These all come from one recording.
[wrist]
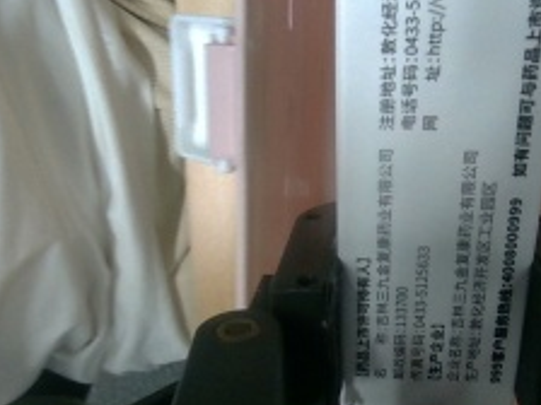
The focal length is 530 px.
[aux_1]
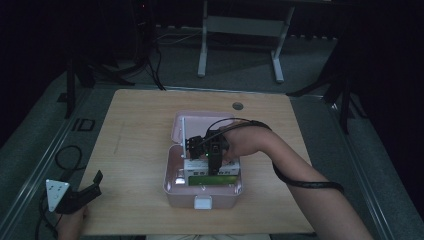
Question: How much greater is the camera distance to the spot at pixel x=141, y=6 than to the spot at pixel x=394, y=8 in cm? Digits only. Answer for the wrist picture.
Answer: 23.6

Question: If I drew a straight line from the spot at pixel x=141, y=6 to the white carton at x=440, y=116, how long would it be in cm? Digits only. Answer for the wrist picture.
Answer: 26.8

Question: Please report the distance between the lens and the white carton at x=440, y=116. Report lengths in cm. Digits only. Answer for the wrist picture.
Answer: 7.3

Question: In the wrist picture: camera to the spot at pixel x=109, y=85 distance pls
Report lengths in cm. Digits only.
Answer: 29.7

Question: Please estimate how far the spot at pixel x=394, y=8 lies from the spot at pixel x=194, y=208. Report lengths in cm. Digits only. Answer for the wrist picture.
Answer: 24.6

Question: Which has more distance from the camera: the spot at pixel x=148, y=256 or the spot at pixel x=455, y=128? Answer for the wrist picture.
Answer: spot at pixel x=148, y=256

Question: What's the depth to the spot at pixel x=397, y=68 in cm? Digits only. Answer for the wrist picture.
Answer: 7.3

